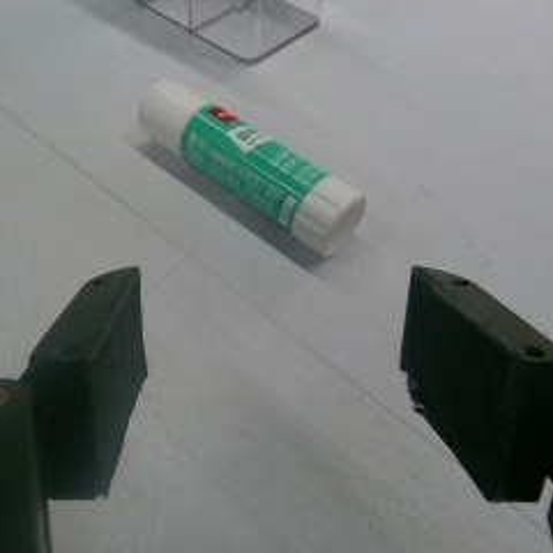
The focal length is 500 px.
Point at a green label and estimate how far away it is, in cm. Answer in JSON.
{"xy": [250, 162], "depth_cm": 17.9}
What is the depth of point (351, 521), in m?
0.14
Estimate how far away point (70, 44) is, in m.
0.26
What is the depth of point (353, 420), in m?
0.15
